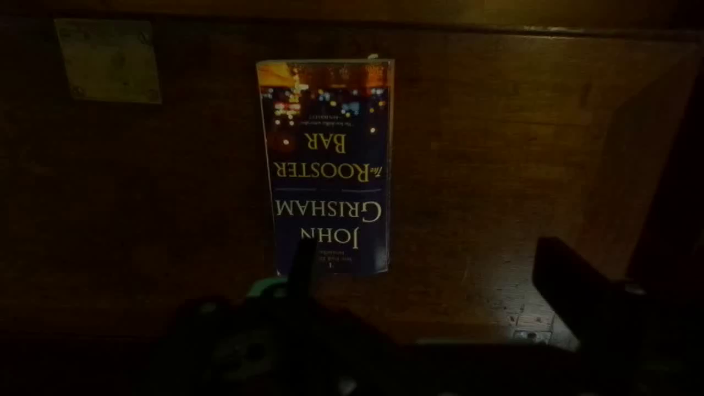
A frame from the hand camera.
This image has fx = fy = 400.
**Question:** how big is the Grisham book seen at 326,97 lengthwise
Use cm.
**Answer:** It's 20 cm long.

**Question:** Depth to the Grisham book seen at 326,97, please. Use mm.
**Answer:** 327 mm.

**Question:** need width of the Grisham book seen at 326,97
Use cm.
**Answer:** I'd say 11 cm.

